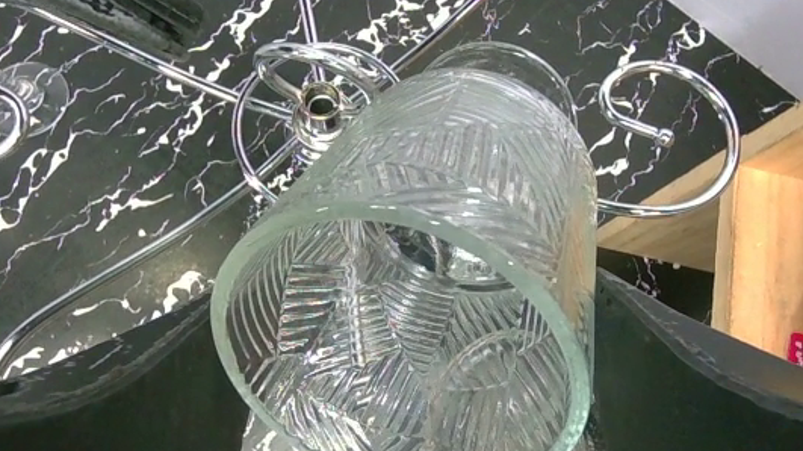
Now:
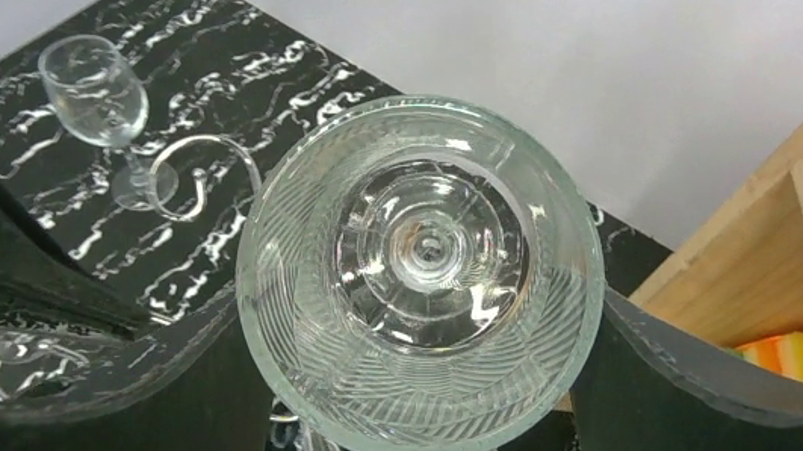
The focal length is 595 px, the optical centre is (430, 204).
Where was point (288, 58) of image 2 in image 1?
out of view
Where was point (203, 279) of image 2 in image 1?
[226, 63]
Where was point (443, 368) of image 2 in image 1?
moved
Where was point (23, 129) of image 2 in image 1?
out of view
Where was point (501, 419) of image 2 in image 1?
moved
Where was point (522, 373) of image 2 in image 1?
moved
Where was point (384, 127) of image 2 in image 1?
moved
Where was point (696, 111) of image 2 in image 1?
out of view
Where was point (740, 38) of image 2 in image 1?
out of view
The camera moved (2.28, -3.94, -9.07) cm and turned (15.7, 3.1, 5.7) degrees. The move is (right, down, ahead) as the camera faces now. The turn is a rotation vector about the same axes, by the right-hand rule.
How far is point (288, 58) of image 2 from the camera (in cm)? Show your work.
Same point in image 1: out of view, so can't triangulate
Depth by eye: about 80.6 cm
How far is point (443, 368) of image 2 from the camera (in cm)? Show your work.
Same point in image 1: it moved, so can't triangulate
Depth by eye: about 11.4 cm
